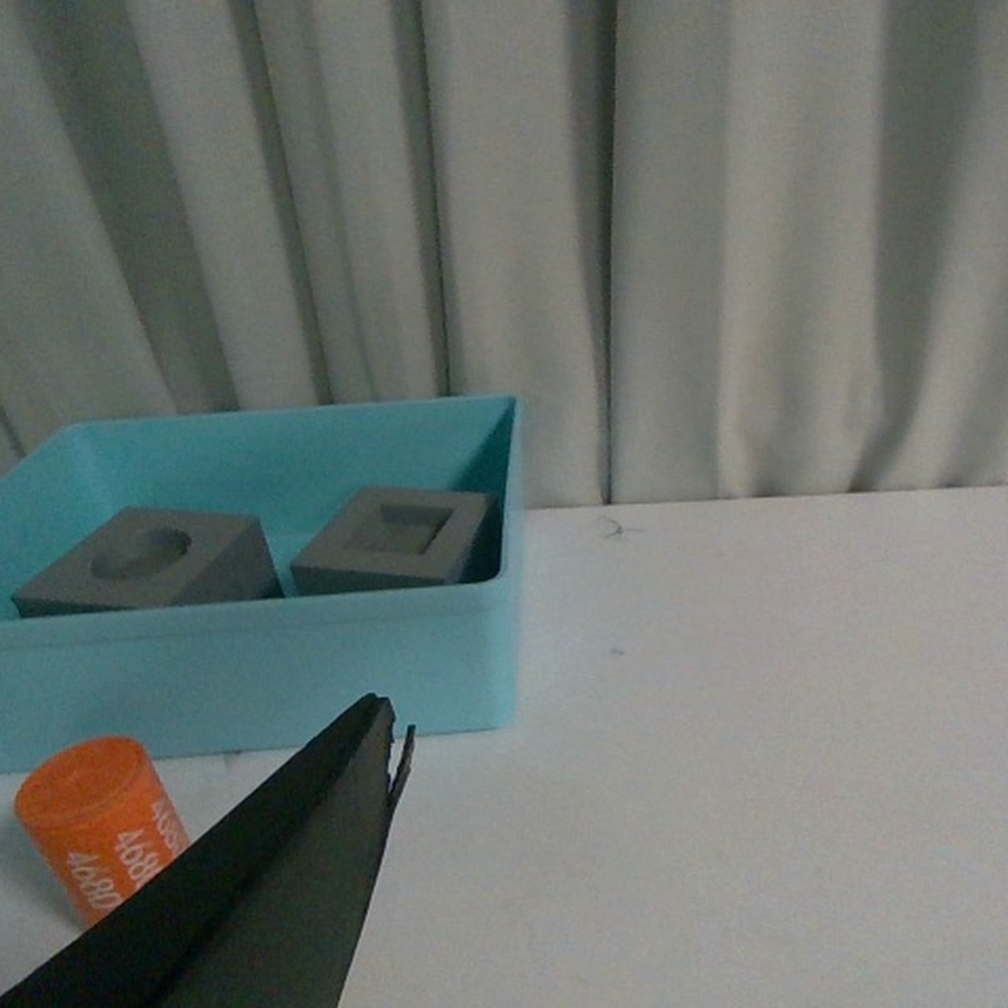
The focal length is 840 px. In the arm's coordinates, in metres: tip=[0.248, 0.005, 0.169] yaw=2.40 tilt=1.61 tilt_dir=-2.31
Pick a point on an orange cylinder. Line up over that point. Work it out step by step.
Orange cylinder: pixel (95, 809)
Going straight down, the gripper lands: below the image
Error right in the image ≈ -0.217 m
Error up in the image ≈ 0.146 m
Image right, in the arm's axes = (cos(yaw), sin(yaw)) = (cos(2.40), sin(2.40)) = (-0.737, 0.675)
Image up, in the arm's axes = (-sin(yaw), cos(yaw)) = (-0.675, -0.737)
Move = error right × image right + error up × image up = -0.217 × (-0.737, 0.675) + 0.146 × (-0.675, -0.737) = (0.061, -0.254) m
Target = tip + move = (0.248, 0.005) + (0.061, -0.254) = (0.309, -0.249) m
Length of the move = √(0.061² + (-0.254)²) = 0.261 m
Lined up before the move (within 0.02 m)? 0.261 ≥ 0.02, so no
